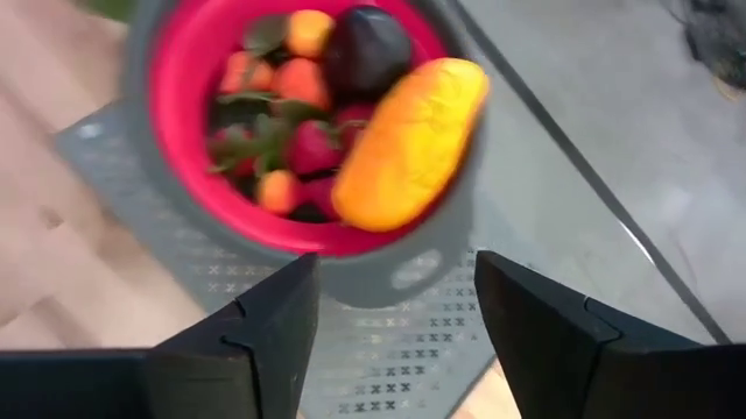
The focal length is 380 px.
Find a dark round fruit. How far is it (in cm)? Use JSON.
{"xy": [367, 49], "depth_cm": 21.9}
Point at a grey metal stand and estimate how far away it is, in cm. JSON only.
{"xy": [385, 350], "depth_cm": 27.6}
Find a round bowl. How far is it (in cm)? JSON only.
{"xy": [192, 151], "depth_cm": 21.5}
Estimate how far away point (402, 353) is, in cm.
28.0
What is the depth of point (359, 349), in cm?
27.1
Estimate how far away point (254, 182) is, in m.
0.242
